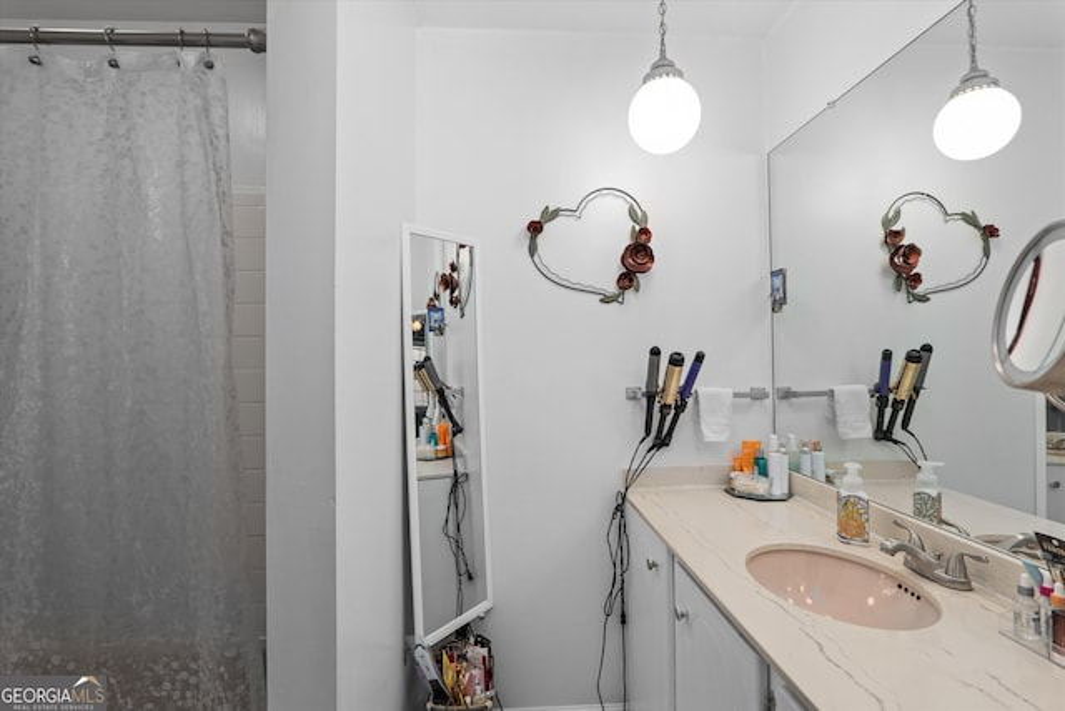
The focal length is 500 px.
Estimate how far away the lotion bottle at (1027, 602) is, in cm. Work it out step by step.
Edges: (1025, 571), (1028, 643)
Physical size across the line of sight ≈ 12.3 cm
Size in the image = sqrt((1028 - 1025)^2 + (643 - 571)^2) = 72 px
Distance from the camera = focal length * physical size / size in the image = 500 * 12.3 / 72 = 85.4 cm
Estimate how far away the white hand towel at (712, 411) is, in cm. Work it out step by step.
Edges: (715, 387), (715, 442)
Physical size across the line of sight ≈ 20.9 cm
Size in the image = 442 - 387 = 55 px
Distance from the camera = focal length * physical size / size in the image = 500 * 20.9 / 55 = 190.0 cm
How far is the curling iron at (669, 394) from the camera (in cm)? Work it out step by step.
Edges: (679, 351), (658, 447)
Physical size across the line of sight ≈ 35.8 cm
Size in the image = sqrt((679 - 658)^2 + (447 - 351)^2) = 98 px
Distance from the camera = focal length * physical size / size in the image = 500 * 35.8 / 98 = 182.7 cm
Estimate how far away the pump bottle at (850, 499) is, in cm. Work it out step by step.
Edges: (852, 462), (852, 544)
Physical size across the line of sight ≈ 21.8 cm
Size in the image = 544 - 462 = 82 px
Distance from the camera = focal length * physical size / size in the image = 500 * 21.8 / 82 = 132.9 cm
